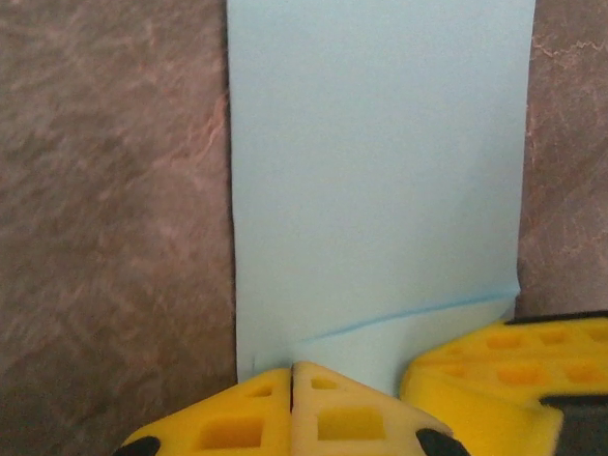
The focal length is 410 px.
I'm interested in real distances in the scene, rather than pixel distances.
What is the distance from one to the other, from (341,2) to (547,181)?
0.094 m

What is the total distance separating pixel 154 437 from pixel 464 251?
0.313ft

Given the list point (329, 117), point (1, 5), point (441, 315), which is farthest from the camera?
point (441, 315)

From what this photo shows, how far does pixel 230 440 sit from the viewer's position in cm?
7.0

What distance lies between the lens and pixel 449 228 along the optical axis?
116mm

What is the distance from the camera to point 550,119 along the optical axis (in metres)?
0.135

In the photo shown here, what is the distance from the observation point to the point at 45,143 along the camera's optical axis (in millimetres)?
67

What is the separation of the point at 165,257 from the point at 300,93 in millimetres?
45

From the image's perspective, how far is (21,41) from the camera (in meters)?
0.064

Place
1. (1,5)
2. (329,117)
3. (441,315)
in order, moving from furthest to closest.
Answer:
(441,315)
(329,117)
(1,5)

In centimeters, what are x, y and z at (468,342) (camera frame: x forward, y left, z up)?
(11.7, -4.7, -3.3)

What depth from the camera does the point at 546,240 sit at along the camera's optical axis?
0.142m

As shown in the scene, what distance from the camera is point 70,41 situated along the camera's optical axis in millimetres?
67

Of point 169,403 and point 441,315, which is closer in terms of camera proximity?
point 169,403

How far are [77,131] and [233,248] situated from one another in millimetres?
36

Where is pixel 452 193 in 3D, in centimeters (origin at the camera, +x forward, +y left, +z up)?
(11.5, -4.2, 1.0)

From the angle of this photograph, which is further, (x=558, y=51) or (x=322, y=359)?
(x=558, y=51)

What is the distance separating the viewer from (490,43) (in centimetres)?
11.7

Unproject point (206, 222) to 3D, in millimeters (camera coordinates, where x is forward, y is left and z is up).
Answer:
(82, 20, 1)

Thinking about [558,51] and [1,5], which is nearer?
[1,5]

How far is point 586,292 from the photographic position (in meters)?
0.159

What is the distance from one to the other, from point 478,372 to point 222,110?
0.085 meters
